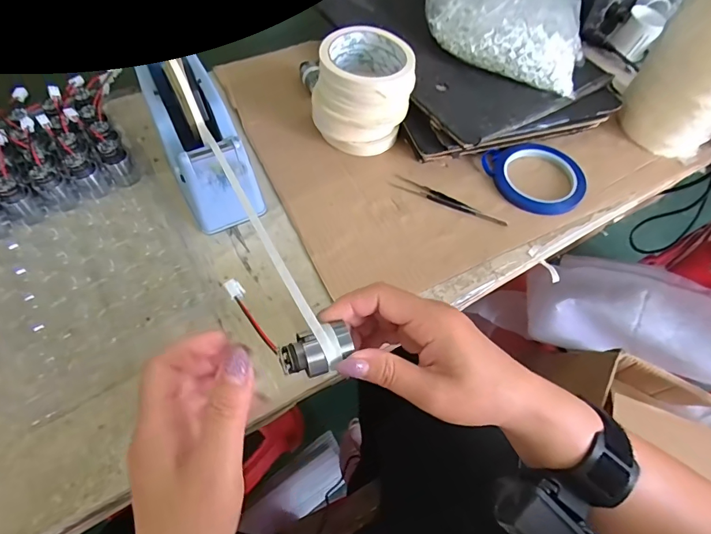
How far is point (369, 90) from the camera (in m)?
0.420
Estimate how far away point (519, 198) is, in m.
0.471
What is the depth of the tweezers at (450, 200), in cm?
45.6
